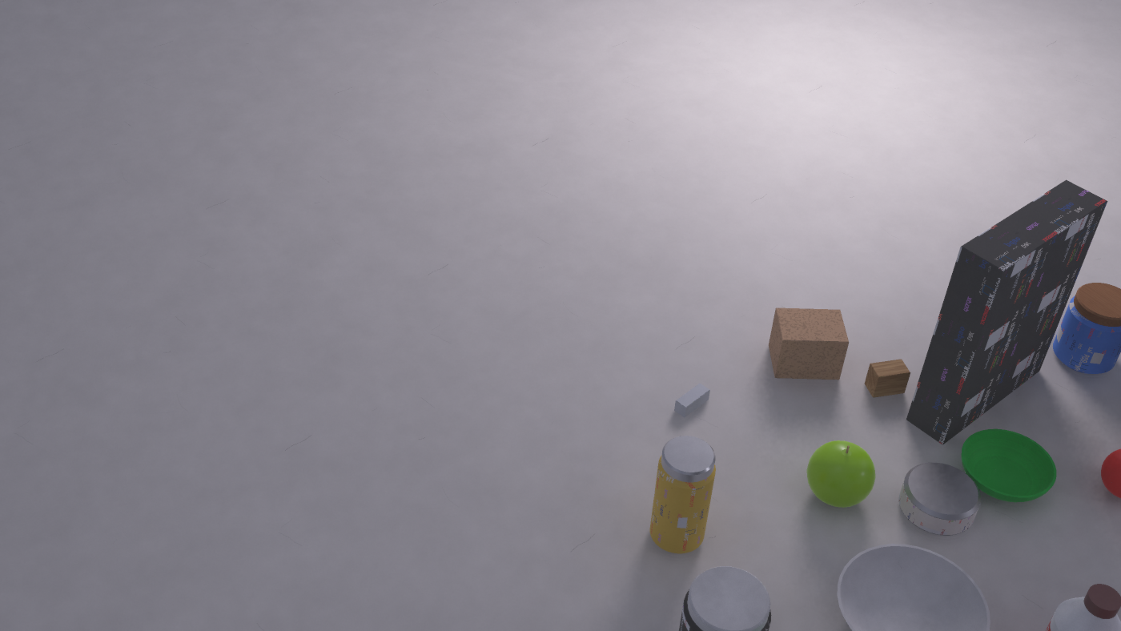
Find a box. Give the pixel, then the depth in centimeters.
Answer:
(808,343), 150.8 centimeters

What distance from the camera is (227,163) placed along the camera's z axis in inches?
73.46

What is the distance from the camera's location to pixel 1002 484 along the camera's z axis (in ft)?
4.66

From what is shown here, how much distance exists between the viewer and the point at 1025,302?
1.39 meters

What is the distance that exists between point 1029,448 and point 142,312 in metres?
1.12

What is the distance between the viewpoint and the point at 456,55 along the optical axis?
2146 millimetres

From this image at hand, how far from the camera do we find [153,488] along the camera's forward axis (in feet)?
4.50

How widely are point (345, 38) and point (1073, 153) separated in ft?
4.11

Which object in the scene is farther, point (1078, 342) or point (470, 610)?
point (1078, 342)

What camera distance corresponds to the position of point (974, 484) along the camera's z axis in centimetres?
137.6

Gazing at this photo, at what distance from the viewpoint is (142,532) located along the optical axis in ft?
4.35

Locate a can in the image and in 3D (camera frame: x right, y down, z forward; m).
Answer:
(939,499), at (0.421, 0.204, 1.357)

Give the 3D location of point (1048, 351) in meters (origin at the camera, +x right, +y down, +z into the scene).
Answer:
(0.641, 0.048, 1.605)

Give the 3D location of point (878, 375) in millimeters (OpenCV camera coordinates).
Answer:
(392, 74, 1505)

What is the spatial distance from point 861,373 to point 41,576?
0.99m

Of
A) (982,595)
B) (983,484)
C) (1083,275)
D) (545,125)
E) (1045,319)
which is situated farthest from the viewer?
(545,125)

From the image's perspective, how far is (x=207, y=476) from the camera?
1.39m

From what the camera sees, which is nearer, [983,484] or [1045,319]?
[983,484]

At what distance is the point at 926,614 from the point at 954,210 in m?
0.77
